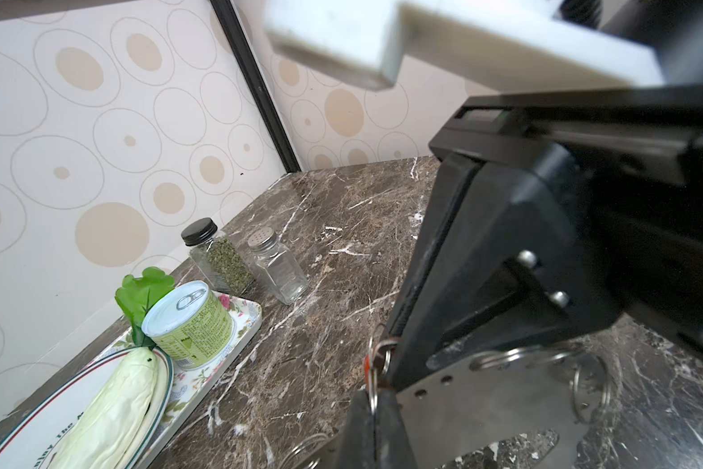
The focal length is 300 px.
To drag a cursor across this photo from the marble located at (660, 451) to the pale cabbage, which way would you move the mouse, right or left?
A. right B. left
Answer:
B.
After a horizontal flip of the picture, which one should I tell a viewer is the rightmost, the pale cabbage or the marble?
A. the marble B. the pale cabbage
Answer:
B.
